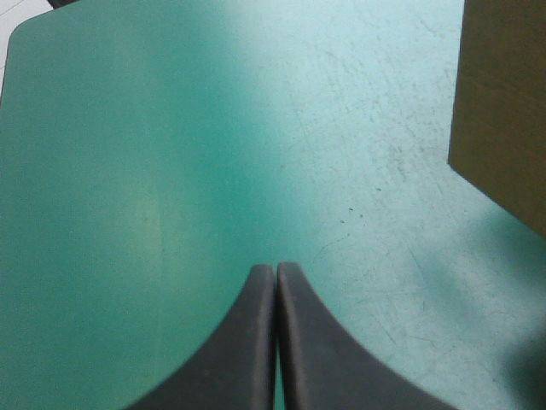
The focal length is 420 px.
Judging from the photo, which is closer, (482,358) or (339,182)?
(482,358)

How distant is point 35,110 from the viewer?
0.525 metres

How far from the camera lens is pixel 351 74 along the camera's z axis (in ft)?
1.442

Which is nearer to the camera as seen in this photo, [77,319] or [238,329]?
[238,329]

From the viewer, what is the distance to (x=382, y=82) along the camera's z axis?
42.6cm

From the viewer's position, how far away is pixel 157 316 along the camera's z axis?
363 millimetres

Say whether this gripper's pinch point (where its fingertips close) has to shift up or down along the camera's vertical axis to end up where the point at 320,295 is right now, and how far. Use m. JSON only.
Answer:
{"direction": "down", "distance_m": 0.059}

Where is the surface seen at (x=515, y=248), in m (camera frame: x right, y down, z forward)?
(0.187, 0.049, 0.324)

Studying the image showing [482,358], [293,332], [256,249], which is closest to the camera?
[293,332]

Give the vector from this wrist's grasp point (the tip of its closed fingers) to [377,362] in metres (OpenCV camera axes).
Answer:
(0.016, -0.002, -0.049)

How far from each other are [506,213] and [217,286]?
242 millimetres

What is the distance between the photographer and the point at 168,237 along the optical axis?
0.397 meters

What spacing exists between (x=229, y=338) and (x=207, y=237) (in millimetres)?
313

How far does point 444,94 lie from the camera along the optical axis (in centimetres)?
40.4

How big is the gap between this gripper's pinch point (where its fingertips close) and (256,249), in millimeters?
253

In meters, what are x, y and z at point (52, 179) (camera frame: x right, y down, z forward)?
(-0.237, -0.005, 0.465)

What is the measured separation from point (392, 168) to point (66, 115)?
0.381 metres

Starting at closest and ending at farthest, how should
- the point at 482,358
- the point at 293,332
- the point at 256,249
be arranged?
the point at 293,332 → the point at 482,358 → the point at 256,249

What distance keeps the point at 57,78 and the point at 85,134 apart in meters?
0.115

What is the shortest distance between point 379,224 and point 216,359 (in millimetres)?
302

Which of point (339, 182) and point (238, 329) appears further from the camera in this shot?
point (339, 182)

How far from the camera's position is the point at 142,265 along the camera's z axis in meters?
0.390

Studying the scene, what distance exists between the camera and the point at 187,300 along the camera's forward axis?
364 millimetres

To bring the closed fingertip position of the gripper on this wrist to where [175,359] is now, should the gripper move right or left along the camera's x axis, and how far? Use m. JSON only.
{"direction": "left", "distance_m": 0.077}

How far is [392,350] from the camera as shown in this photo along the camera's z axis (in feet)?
1.015

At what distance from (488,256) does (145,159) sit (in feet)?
1.095

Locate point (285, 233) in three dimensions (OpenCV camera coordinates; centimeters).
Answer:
(1.4, 4.4, 37.2)
